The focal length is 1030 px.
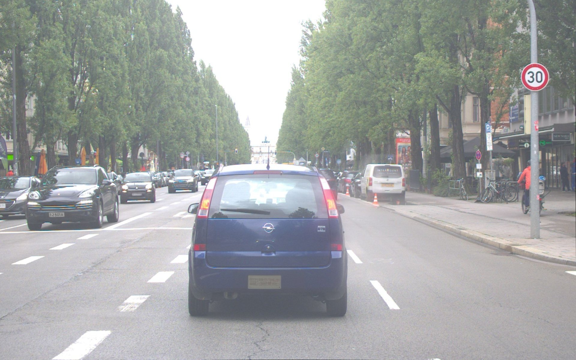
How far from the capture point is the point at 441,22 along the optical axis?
48.4 m

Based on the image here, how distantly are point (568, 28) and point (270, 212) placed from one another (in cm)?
2309

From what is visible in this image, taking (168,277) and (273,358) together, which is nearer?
(273,358)

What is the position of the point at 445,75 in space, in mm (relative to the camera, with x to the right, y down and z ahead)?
(7317, -4627, 47316)

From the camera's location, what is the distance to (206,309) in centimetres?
1018

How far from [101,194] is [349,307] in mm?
18166

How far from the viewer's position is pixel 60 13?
7093 cm

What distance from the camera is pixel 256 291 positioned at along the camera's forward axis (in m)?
9.93

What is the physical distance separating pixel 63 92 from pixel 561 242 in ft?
172

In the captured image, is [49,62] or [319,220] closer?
[319,220]

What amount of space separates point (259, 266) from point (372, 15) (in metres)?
63.2

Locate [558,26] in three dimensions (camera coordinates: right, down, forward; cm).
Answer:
(871, -477, 3289)

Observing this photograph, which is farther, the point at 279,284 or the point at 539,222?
the point at 539,222

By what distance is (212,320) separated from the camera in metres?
10.4

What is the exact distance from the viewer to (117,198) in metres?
28.7

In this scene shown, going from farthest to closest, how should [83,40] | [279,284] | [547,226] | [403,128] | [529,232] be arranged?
[83,40] > [403,128] > [547,226] > [529,232] > [279,284]

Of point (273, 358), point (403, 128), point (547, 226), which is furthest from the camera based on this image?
point (403, 128)

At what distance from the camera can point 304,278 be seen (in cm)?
997

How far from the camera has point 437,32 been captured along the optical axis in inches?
1941

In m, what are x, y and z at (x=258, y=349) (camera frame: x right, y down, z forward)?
(-0.26, 1.57, 9.38)

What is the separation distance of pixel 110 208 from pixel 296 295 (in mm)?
18290

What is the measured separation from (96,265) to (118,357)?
337 inches

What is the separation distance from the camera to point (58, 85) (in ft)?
224
